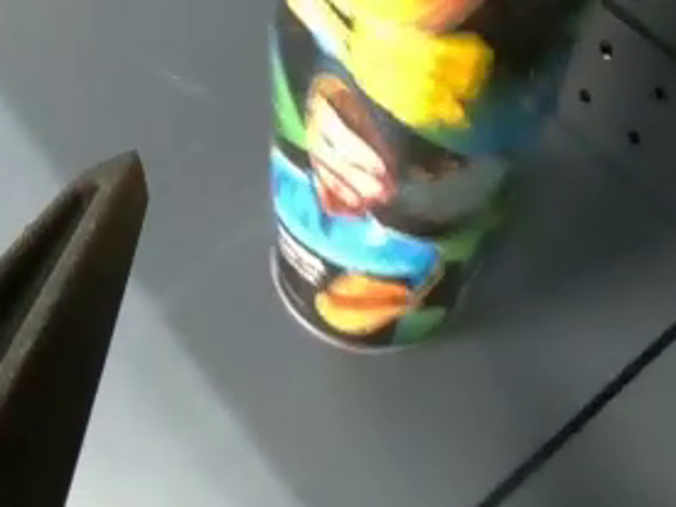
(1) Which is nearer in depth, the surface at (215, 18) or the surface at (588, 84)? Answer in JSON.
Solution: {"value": "surface at (588, 84)"}
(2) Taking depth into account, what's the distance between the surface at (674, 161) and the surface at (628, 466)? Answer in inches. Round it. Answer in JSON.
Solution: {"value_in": 4}
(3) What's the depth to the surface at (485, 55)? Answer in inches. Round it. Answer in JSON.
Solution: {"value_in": 6}
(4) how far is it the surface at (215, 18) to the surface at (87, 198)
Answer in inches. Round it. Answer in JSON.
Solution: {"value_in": 10}
